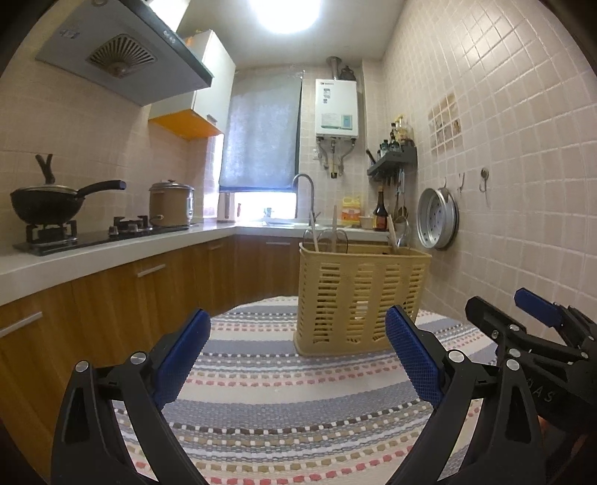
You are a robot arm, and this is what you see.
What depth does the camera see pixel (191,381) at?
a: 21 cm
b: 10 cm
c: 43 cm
a: 21 cm
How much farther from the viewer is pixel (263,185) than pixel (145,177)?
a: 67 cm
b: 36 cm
a: 67 cm
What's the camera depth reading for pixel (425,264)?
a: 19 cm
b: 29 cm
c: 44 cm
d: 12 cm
b: 29 cm
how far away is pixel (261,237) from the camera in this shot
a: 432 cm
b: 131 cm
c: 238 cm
b: 131 cm
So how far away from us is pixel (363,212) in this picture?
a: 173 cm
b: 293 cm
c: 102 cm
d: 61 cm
a: 173 cm
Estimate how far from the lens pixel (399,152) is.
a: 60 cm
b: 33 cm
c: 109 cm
c: 109 cm
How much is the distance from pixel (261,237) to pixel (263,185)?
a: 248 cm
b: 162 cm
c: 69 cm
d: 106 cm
c: 69 cm
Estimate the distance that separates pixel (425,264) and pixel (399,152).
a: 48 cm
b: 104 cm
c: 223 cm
b: 104 cm
